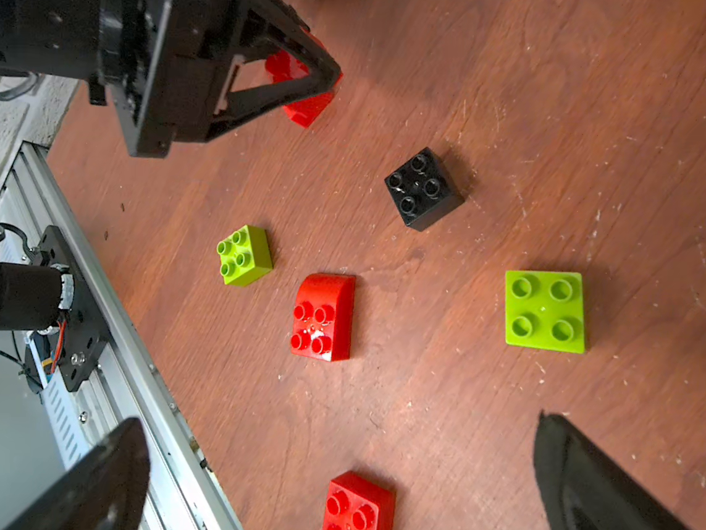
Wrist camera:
<question>Please find the distance between the lime green studded brick located at (545, 297) and the gripper's fingertips. (Unit: mm) Tell me briefly.</question>
<answer>About 125 mm.</answer>
